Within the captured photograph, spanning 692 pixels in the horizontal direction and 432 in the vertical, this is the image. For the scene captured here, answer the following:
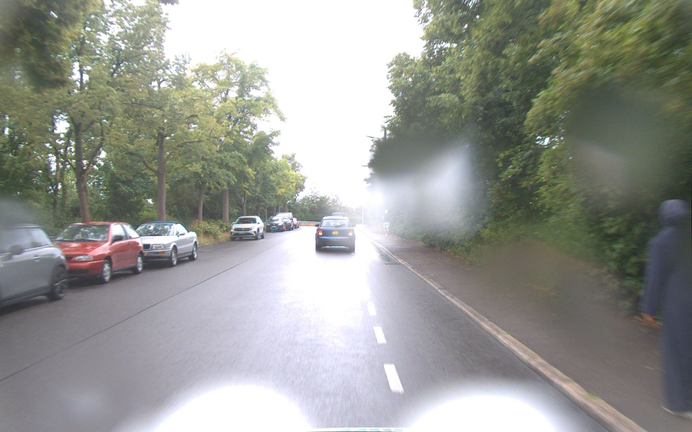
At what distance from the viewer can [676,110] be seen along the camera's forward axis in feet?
16.9

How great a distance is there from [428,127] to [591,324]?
10.3m

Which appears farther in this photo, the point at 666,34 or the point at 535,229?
the point at 535,229

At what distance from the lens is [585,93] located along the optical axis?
21.7 feet

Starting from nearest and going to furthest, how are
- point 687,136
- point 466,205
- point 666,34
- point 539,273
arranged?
point 666,34 → point 687,136 → point 539,273 → point 466,205

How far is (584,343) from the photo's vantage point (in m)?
6.72

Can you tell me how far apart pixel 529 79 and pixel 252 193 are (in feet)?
143

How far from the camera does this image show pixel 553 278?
33.1 ft

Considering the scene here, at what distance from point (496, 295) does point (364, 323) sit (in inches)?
132

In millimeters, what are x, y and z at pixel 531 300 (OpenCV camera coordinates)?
(3116, 1454, 10097)

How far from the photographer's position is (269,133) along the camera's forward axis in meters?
40.6

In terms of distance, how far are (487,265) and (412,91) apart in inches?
212

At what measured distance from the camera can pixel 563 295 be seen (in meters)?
10.2

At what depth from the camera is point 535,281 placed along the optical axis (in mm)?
12393

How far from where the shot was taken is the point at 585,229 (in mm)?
8760

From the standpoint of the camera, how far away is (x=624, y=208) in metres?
8.05

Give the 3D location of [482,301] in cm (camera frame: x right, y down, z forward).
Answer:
(226, 146, 1002)

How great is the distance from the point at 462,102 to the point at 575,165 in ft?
22.7

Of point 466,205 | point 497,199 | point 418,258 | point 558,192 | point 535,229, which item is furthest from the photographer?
point 418,258

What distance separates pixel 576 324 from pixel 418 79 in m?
11.0

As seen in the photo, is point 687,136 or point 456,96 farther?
point 456,96

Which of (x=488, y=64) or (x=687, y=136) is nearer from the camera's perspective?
(x=687, y=136)

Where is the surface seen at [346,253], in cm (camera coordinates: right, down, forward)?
(-22, 162, 2375)
